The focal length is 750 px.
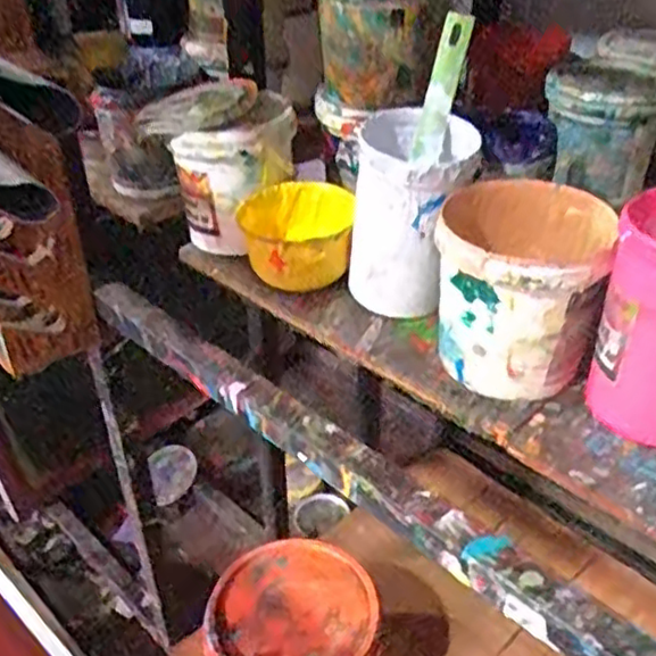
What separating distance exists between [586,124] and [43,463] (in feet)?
3.212

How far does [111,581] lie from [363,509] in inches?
16.29

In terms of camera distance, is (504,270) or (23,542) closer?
(504,270)

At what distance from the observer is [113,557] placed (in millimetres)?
1201

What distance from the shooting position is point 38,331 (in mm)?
714

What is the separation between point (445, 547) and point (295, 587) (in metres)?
0.529

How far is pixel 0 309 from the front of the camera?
70.6 cm

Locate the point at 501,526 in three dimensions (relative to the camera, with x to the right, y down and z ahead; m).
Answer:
(0.110, 0.126, 0.475)

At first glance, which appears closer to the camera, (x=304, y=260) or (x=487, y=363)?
(x=487, y=363)

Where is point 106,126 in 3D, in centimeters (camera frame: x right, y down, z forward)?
(-23.8, -21.7, 80.3)

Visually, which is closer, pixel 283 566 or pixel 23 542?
pixel 283 566

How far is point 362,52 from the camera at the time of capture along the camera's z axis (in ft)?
2.146

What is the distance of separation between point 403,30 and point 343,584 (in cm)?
65.5

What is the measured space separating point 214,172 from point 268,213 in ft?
0.206

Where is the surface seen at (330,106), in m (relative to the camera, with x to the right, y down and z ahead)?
(0.002, -0.208, 0.701)

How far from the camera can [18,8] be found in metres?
0.593

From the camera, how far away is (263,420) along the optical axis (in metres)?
0.570

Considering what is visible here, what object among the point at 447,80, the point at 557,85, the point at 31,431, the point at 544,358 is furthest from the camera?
the point at 31,431

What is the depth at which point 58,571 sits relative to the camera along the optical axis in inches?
46.52

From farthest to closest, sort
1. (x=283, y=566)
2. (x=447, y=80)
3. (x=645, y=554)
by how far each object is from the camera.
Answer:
(x=283, y=566) > (x=447, y=80) > (x=645, y=554)

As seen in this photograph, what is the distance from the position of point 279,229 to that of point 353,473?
0.281 metres

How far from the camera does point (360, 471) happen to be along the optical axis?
1.685ft

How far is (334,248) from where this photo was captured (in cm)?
62.7
